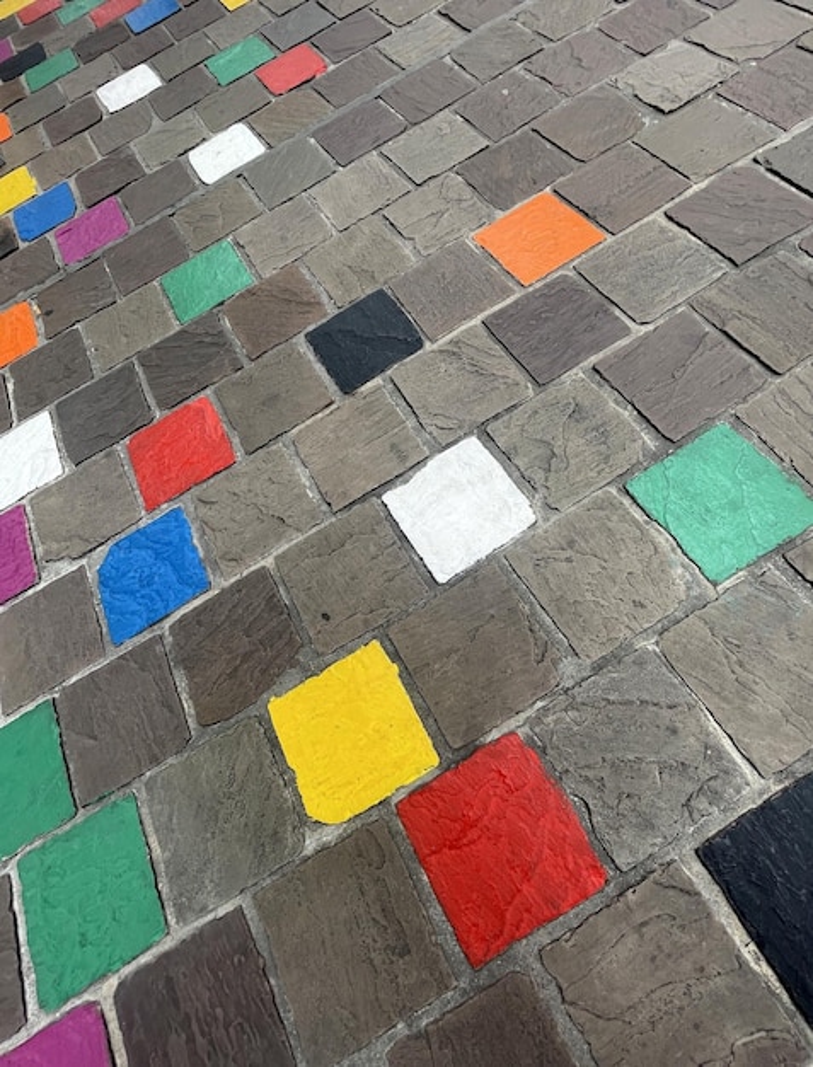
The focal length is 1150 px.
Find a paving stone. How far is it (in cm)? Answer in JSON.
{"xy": [692, 970], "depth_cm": 51.2}
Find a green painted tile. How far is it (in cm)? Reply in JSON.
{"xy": [89, 902], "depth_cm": 60.6}
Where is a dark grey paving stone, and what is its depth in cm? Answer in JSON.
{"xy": [203, 1003], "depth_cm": 56.5}
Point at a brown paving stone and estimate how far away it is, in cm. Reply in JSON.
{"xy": [350, 576], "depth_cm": 66.8}
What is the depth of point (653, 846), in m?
0.542
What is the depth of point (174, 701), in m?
0.658
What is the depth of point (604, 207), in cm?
77.6
